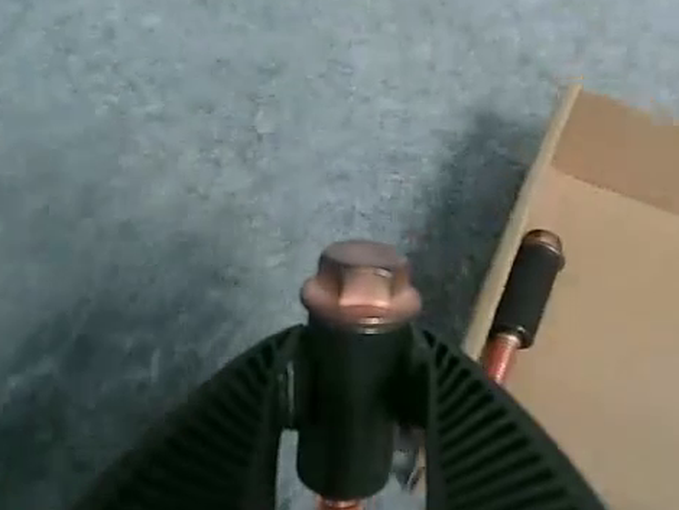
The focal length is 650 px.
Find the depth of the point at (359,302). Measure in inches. 4.1 in
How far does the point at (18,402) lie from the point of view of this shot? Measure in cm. 22.3 cm
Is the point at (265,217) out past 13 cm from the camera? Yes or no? yes
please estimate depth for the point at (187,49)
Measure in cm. 30.9 cm
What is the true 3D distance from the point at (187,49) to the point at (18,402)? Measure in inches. 6.7 in
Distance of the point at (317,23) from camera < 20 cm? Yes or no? no
